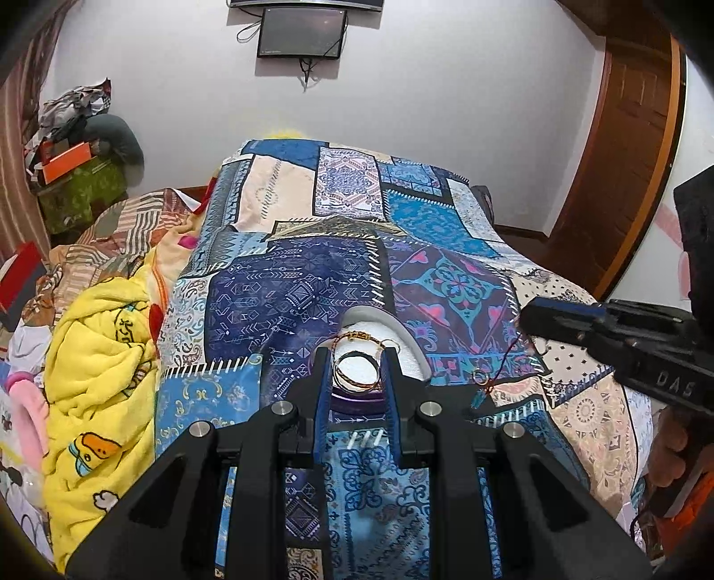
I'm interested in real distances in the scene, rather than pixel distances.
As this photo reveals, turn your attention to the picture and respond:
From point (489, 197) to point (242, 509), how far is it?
181.8 centimetres

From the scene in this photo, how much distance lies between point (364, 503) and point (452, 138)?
169.3 cm

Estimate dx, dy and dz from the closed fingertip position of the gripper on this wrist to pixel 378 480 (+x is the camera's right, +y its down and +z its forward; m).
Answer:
(0.014, 0.105, 0.033)

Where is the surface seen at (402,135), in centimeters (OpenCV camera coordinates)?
(24.2, -83.8, 134.0)

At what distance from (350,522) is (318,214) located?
540mm

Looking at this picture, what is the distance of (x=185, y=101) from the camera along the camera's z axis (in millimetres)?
964

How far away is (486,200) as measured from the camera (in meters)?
1.514

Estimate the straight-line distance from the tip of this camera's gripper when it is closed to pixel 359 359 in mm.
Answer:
100

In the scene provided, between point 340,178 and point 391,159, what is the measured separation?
0.224m

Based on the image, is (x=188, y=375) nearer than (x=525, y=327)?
No

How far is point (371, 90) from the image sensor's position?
1147mm

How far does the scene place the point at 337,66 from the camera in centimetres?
103.3

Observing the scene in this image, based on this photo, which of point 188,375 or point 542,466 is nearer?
point 542,466

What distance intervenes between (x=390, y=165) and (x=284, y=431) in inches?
31.77

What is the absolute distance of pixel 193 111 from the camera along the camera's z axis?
1.016 metres

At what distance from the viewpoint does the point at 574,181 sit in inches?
60.11

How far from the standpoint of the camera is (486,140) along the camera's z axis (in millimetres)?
1397

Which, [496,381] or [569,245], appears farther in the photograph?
[569,245]

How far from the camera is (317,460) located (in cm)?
6.9

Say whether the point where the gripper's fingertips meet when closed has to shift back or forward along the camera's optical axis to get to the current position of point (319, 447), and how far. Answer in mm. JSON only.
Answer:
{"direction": "back", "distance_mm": 60}

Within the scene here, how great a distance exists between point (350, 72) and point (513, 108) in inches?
40.89

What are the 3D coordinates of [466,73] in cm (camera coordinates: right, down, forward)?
(60.6, -120.2, 110.0)

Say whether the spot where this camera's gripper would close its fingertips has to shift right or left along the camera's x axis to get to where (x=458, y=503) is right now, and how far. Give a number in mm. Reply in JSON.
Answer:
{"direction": "right", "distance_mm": 22}

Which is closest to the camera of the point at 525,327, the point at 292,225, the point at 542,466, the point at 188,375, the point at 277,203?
the point at 542,466

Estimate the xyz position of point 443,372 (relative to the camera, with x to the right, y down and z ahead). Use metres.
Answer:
(0.085, 0.085, 0.256)

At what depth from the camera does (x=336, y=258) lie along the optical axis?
1.080 feet

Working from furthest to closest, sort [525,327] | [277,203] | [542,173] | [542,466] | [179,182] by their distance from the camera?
[542,173] > [179,182] > [277,203] > [525,327] > [542,466]
